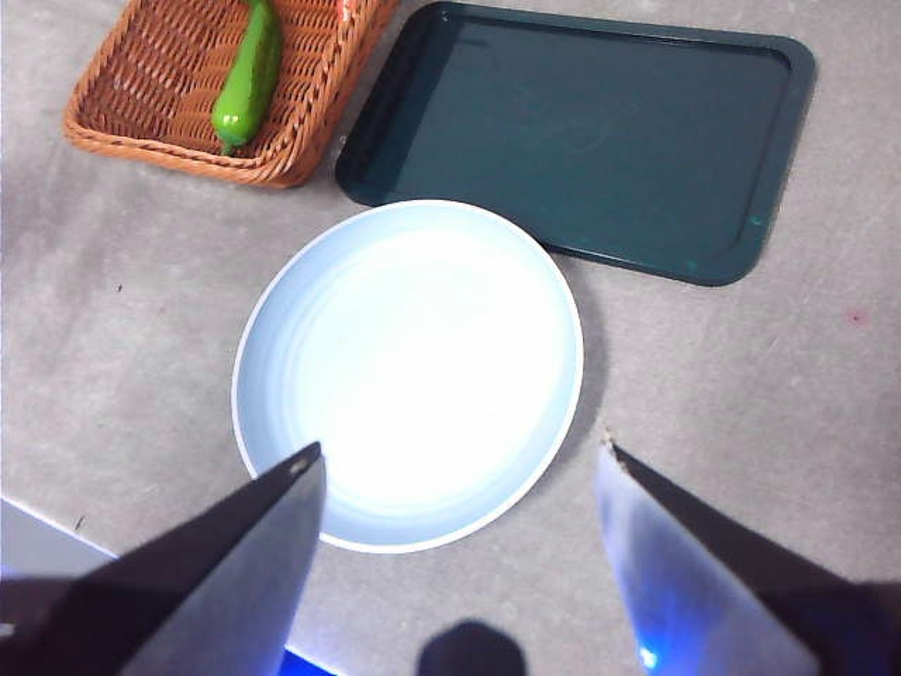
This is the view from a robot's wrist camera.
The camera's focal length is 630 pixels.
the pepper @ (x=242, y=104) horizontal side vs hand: left
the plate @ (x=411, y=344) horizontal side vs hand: left
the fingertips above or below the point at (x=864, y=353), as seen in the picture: below
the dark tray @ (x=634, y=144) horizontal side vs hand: right
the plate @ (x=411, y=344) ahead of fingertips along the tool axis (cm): 23.3
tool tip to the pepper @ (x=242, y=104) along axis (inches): 13.4
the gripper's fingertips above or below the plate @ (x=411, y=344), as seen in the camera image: below
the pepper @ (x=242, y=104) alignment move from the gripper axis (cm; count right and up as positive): -14.6, 6.2
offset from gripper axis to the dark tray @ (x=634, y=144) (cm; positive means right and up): 10.4, 4.1
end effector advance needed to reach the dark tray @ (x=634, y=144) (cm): 28.1
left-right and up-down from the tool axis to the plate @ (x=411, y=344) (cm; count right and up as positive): -2.9, -6.8
